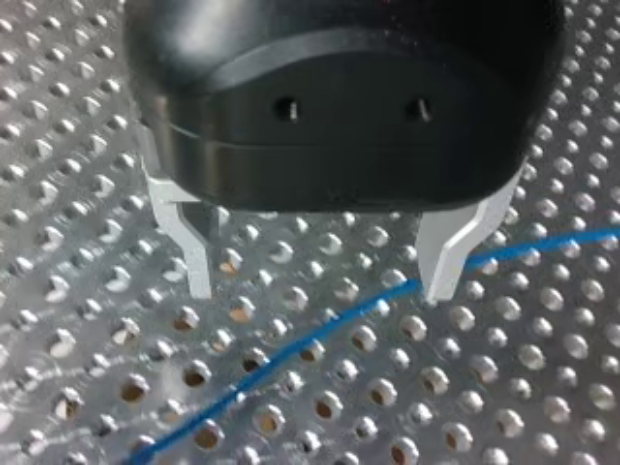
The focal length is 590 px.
[request] So how much further back is the perforated table at (x=8, y=194) than the surface at (x=18, y=405), then?
[reply] approx. 1.4 inches
[request] I need the actual distance from the perforated table at (x=8, y=194) to the surface at (x=57, y=295), not the on-screen one.
[reply] approx. 1.8 inches
[request] How far away from the viewer does the surface at (x=301, y=349) sit?
[reply] approx. 8.0 inches
[request] Camera distance of the surface at (x=601, y=386)?
[reply] approx. 8.7 inches
[request] How far is the surface at (x=390, y=386) from me, looking through this camera?
[reply] approx. 8.0 inches
